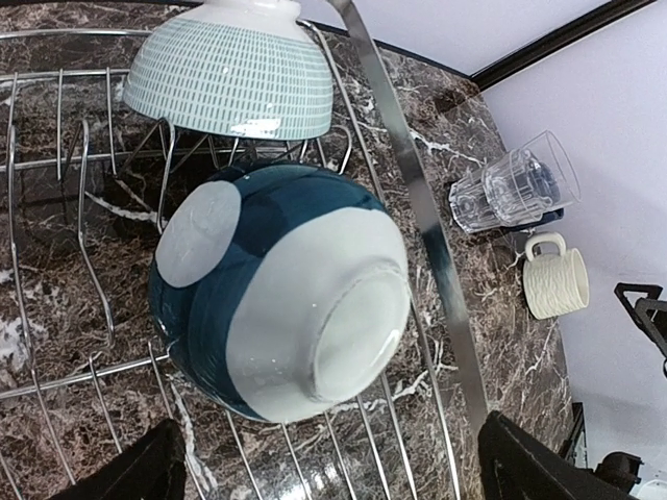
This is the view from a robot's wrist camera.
Say the green patterned bowl located at (232, 68) is blown leftward. Does it drift toward the edge or the middle of the image?
the edge
Which side of the frame, right or left, is free of the green patterned bowl located at (232, 68)?
right
